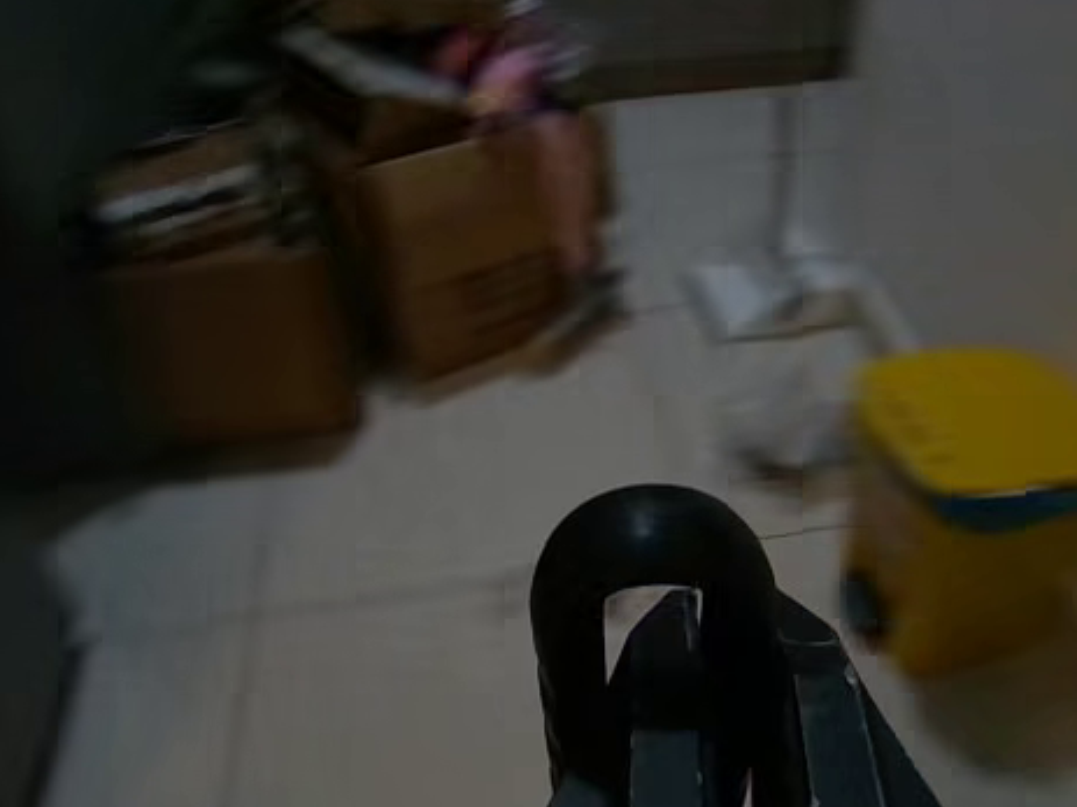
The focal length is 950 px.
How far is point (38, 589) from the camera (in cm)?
93.8
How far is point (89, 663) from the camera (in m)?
0.993
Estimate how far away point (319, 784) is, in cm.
89.7
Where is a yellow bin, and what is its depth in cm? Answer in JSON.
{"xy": [975, 482], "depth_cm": 80.9}
